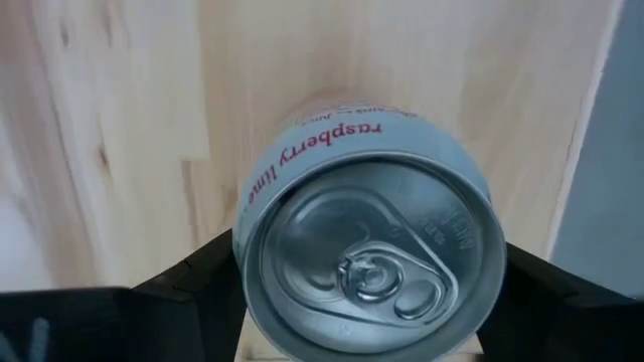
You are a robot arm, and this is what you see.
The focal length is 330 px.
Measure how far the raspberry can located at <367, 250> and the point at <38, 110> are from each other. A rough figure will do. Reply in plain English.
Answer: Between the raspberry can located at <367, 250> and the point at <38, 110>, the distance is 0.24 metres.
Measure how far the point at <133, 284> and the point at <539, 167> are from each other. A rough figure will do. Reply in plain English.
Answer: Between the point at <133, 284> and the point at <539, 167>, the distance is 0.30 metres.
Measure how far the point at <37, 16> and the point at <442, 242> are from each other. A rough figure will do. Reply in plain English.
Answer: Between the point at <37, 16> and the point at <442, 242>, the distance is 0.26 metres.
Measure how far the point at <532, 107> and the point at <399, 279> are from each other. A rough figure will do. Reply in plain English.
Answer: Between the point at <532, 107> and the point at <399, 279>, the distance is 0.16 metres.
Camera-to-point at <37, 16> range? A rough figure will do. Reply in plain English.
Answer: The z-distance from the camera to the point at <37, 16> is 0.19 metres.
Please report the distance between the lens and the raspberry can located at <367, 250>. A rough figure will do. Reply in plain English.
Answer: As far as I can tell, the raspberry can located at <367, 250> is 0.08 metres from the camera.
